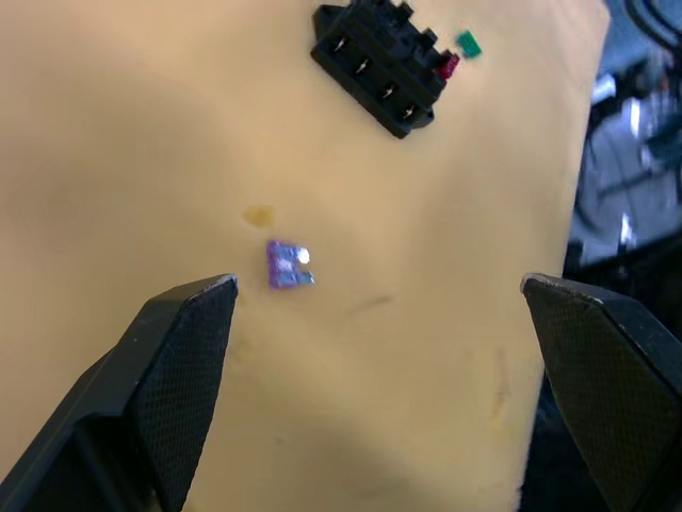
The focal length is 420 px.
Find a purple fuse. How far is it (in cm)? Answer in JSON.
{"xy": [289, 265], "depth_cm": 15.9}
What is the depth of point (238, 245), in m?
0.16
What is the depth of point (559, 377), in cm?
8.5
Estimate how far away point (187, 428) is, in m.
0.07
